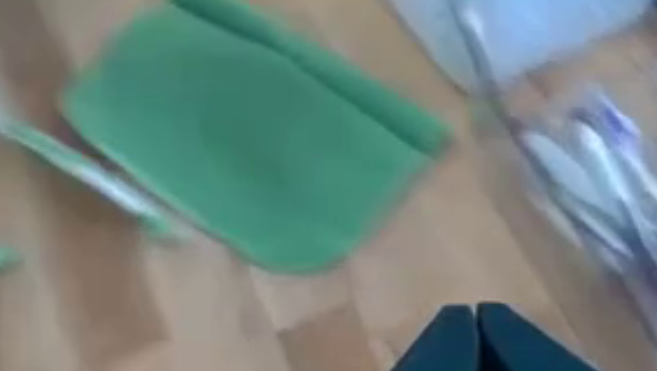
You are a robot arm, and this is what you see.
Depth of the surface at (145, 108) from the viewer? Answer in inches.
Answer:
It's roughly 16.4 in from the lens.
The surface at (362, 106) is how far from the camera? Answer in inches.
Answer:
Close to 15.5 in.
Verify: the surface at (208, 253) has smaller depth from the camera than the surface at (352, 38).
Answer:
Yes
How far is the surface at (434, 211) away from the surface at (119, 178)? Answer in inches.
Answer:
It comes to 6.4 in.
How far away from the viewer does the surface at (434, 211) sit? Answer in inches.
Answer:
Maybe 14.5 in.
